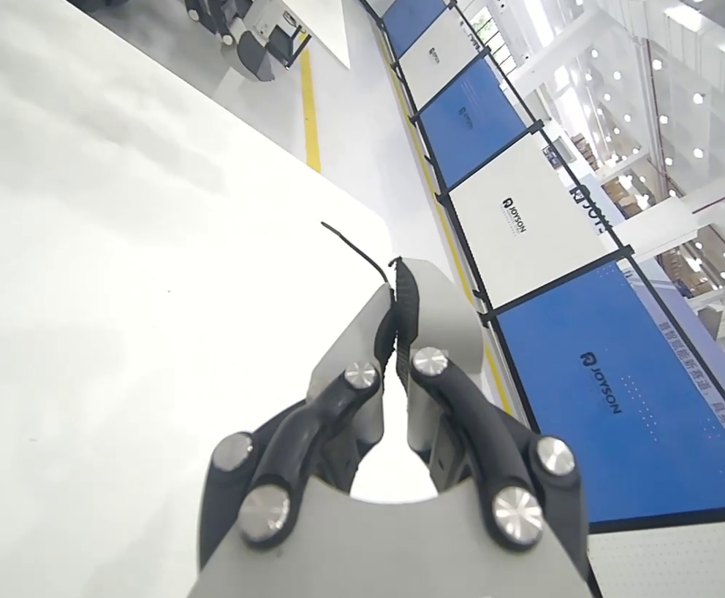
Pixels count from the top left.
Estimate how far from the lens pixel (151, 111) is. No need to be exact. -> approximately 0.4 m
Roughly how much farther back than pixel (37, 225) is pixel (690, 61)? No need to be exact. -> approximately 3.2 m
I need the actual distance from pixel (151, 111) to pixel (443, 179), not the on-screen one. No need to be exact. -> approximately 3.1 m
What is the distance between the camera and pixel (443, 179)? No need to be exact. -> approximately 3.2 m
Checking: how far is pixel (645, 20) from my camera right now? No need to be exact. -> approximately 3.8 m
